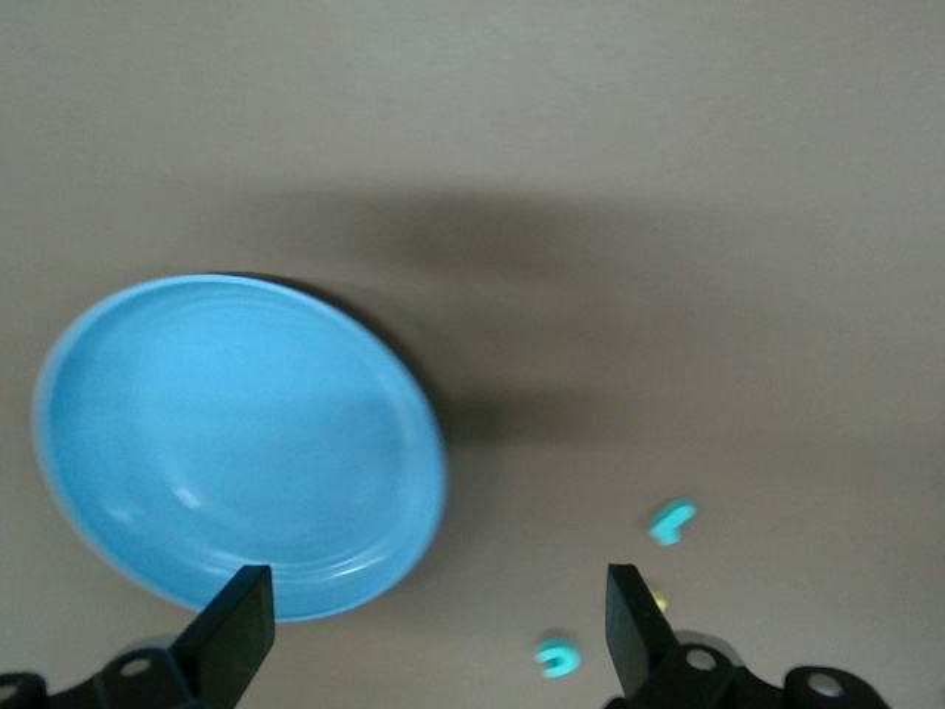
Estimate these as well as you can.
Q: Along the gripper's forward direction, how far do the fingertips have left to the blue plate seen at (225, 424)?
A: 0.14m.
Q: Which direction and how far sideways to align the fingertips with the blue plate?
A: 0.12m left.
